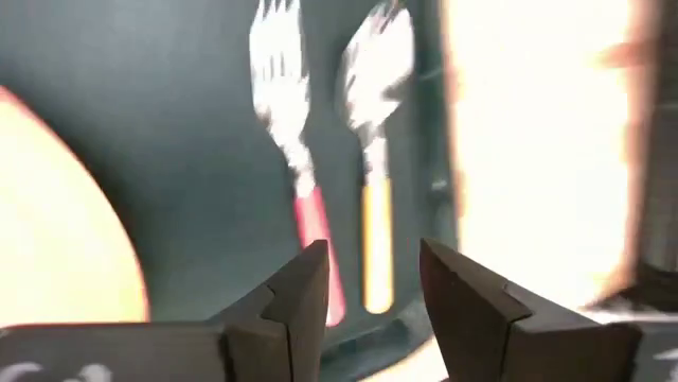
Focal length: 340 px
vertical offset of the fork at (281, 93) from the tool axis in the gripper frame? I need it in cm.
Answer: The gripper should go 4.3cm up.
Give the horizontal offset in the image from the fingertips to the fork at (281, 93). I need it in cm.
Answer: For the fork at (281, 93): 4.5cm left.
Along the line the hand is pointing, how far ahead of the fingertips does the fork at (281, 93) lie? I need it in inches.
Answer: 4.2in from the fingertips.
